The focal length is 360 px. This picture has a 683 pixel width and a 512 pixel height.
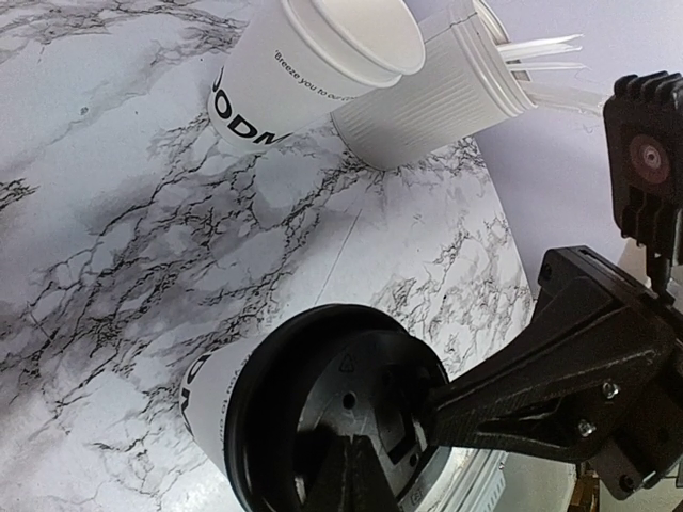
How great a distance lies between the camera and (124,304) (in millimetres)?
162

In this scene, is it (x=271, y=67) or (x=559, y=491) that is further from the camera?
(x=559, y=491)

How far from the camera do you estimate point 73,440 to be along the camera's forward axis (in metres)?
0.127

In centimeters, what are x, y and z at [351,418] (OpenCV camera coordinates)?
(0.1, 4.5, 9.8)

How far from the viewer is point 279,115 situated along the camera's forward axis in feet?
0.628

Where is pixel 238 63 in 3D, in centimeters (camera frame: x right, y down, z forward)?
(-6.1, -11.1, 17.3)

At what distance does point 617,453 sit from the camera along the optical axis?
97 mm

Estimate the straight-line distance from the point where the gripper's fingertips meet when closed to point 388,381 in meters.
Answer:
0.026

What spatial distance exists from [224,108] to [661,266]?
23.2 centimetres

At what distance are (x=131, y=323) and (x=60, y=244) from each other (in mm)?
57

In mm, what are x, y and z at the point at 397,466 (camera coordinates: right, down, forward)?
(17, 68, 107)

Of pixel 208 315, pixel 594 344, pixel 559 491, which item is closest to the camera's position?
pixel 594 344

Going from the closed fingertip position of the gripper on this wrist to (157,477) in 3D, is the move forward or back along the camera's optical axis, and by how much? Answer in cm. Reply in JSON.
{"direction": "forward", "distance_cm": 5.8}

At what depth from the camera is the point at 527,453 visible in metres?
0.110

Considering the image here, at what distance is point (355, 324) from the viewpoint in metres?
0.115

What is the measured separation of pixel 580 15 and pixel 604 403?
0.590 m

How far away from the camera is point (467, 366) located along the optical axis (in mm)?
375

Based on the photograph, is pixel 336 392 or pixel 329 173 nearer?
pixel 336 392

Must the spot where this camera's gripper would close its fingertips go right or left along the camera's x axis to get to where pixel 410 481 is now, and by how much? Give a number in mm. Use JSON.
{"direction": "right", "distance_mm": 21}

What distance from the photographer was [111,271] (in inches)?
6.33

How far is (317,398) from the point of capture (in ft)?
0.299

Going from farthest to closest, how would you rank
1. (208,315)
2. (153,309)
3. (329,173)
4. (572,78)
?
1. (572,78)
2. (329,173)
3. (208,315)
4. (153,309)

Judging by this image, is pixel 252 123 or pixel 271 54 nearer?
pixel 271 54

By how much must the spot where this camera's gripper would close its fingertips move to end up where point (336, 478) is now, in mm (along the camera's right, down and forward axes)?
(-3, -5, -23)

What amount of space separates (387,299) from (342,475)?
0.773 feet

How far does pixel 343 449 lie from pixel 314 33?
0.509 feet

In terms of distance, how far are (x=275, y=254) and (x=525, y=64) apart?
10.21 inches
